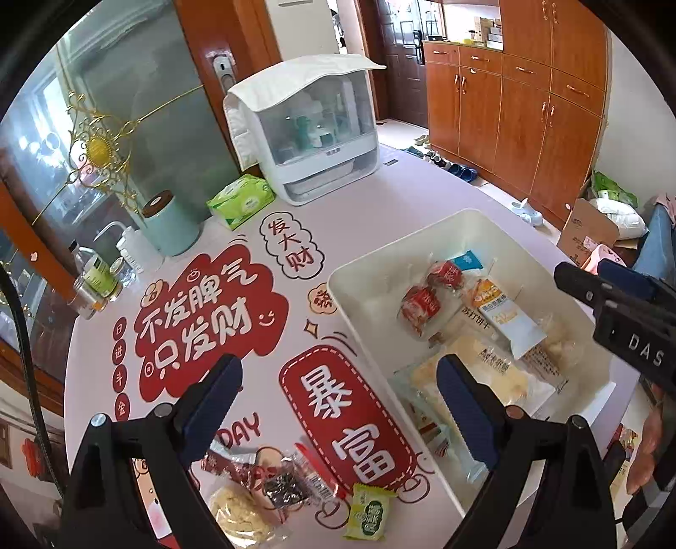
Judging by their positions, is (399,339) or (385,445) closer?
(385,445)

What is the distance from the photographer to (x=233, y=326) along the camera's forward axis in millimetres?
372

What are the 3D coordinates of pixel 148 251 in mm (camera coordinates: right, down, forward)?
(-436, -81, 483)

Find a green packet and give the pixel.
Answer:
[370, 513]

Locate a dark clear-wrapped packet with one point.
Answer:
[287,486]

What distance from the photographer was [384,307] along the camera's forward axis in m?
0.342

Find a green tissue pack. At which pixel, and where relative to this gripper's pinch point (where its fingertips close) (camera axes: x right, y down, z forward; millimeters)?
(241,199), offset (-198, -217, 367)

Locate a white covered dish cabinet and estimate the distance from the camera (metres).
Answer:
[313,139], 0.436 metres

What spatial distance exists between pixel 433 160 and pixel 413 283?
5.805 ft

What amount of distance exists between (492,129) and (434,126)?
1.817 feet

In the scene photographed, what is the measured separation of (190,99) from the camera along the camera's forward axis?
394mm

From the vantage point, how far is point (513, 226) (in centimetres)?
38.7

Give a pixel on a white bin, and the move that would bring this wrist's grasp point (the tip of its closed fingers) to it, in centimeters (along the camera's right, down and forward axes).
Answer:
(423, 237), offset (10.9, -9.6, 18.0)

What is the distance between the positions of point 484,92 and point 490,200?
1.417 meters

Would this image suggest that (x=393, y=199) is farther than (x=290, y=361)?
Yes

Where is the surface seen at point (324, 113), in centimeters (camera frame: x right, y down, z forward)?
(-2.2, -32.6, 41.3)

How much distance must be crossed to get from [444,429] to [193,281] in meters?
0.476

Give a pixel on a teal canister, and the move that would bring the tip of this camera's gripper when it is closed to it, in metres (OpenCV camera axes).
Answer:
(169, 224), offset (-0.354, -0.166, 0.329)

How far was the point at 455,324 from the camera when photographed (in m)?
0.295

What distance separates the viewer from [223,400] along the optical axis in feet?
0.288

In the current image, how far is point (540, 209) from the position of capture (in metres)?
1.272

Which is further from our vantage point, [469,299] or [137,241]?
[137,241]

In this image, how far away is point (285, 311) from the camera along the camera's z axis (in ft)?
1.219
